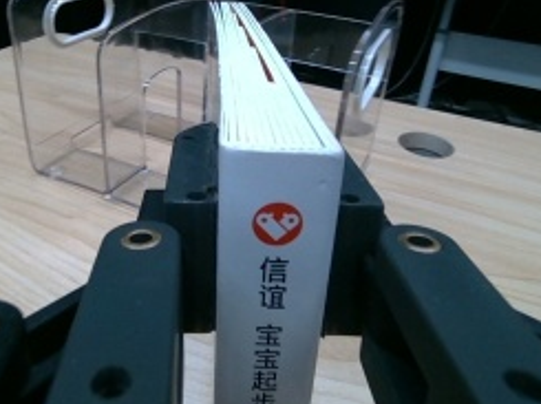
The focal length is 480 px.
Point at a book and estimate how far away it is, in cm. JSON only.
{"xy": [274, 173], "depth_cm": 7.0}
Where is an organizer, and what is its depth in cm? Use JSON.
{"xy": [111, 84], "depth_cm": 32.3}
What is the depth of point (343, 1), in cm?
180.8
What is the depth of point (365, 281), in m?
0.079
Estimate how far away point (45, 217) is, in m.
0.342
